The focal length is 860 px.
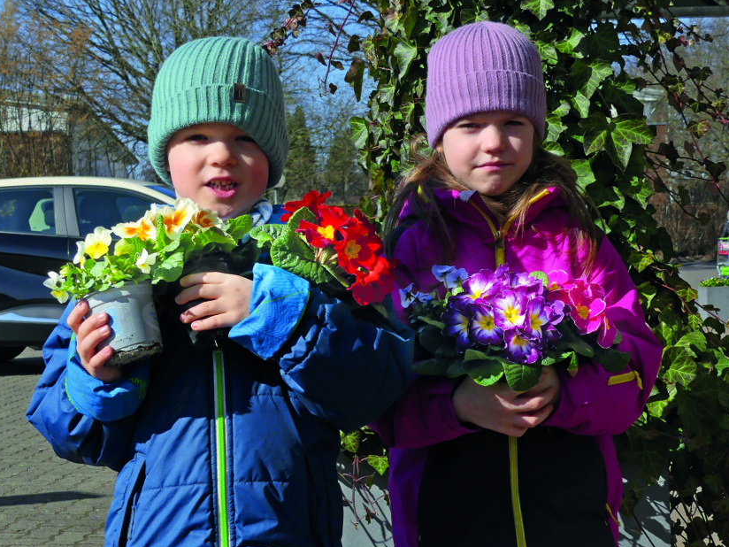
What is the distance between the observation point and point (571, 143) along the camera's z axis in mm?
2595

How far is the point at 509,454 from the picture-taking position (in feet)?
6.09

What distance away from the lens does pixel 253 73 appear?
1.79 meters

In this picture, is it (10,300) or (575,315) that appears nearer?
(575,315)

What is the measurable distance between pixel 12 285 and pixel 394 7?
7546 millimetres

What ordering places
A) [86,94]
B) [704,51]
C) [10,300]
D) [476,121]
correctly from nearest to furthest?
[476,121] → [10,300] → [86,94] → [704,51]

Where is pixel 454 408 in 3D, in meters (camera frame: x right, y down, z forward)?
(0.19, 0.28, 1.76)

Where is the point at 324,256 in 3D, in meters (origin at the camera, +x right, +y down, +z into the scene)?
(-0.07, -0.03, 1.55)

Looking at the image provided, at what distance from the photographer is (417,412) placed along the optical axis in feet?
5.94

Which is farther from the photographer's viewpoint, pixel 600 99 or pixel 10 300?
pixel 10 300

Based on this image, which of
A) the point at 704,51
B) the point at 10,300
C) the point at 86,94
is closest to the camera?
the point at 10,300

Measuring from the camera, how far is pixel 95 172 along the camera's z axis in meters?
24.5

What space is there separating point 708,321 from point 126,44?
22698mm

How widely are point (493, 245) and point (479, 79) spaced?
1.23 ft

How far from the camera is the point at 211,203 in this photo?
1733mm

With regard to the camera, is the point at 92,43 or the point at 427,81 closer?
the point at 427,81

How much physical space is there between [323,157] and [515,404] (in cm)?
2187

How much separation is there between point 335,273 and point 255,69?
52 cm

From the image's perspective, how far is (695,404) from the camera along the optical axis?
2.57 m

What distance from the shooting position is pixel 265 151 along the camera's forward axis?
182cm

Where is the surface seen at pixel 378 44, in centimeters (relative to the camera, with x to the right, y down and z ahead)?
(4, -72, 273)

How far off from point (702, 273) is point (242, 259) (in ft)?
89.7

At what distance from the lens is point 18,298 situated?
30.0 ft
